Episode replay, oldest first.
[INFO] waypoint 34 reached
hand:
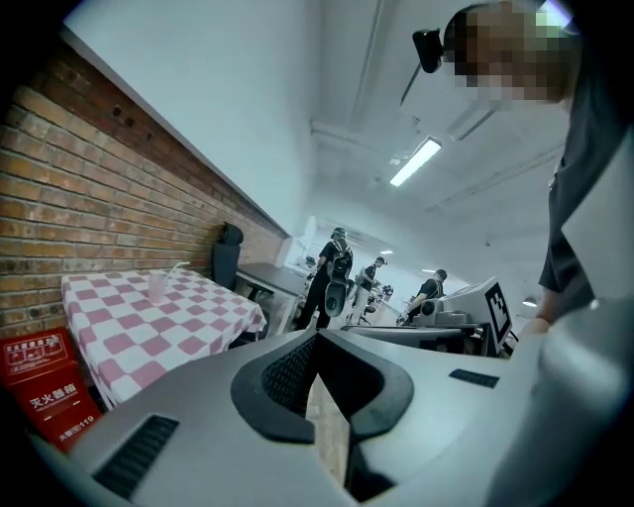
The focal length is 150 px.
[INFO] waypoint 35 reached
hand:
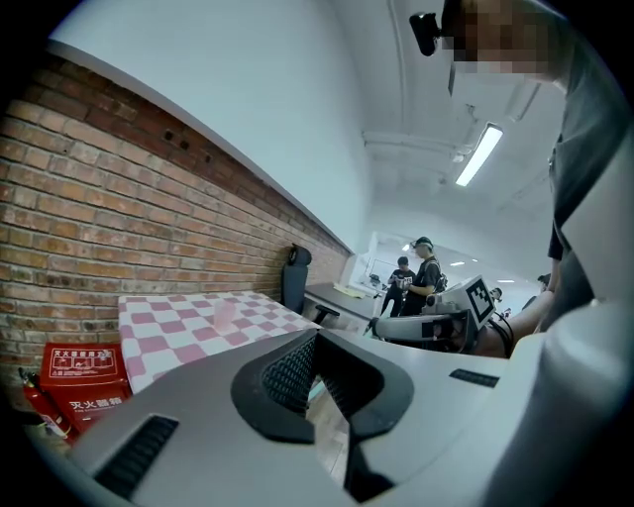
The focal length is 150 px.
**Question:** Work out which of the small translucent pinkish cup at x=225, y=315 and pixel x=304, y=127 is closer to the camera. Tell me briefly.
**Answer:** The small translucent pinkish cup at x=225, y=315 is closest.

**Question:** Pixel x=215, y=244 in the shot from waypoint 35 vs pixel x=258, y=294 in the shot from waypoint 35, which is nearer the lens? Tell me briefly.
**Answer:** The closer one is pixel x=215, y=244 in the shot from waypoint 35.

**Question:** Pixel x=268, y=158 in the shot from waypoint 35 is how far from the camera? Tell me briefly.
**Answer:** 2.1 feet from the camera.

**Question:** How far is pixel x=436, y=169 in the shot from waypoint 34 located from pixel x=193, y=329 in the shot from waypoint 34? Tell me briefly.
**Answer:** It comes to 11.6 feet.

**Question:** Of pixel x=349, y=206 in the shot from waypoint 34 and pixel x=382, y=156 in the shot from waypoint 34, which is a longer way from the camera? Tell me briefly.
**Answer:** That would be pixel x=349, y=206 in the shot from waypoint 34.

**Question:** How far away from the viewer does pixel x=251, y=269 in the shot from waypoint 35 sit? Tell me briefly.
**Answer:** Looks like 3.1 feet.

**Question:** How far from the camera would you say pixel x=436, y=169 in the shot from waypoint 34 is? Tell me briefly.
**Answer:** 6.7 feet.

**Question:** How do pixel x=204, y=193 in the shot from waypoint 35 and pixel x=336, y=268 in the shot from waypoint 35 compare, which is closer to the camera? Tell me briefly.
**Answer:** Pixel x=204, y=193 in the shot from waypoint 35 is closer.

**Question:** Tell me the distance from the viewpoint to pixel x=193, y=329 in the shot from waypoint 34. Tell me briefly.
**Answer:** It's roughly 1.4 feet from the lens.

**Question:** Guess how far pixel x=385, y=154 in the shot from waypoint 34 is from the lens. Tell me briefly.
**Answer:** Depth: 5.8 feet.

